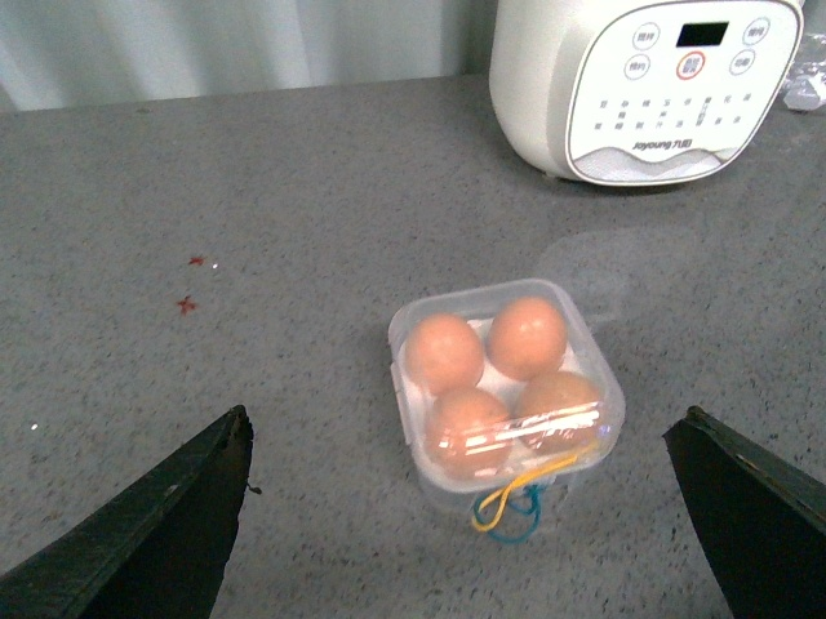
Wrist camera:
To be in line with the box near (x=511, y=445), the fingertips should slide 35 mm right.
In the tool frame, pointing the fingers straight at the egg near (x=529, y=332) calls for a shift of 51 mm right and 68 mm down.
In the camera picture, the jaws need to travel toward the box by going down.
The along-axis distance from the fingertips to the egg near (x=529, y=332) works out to 145 mm.
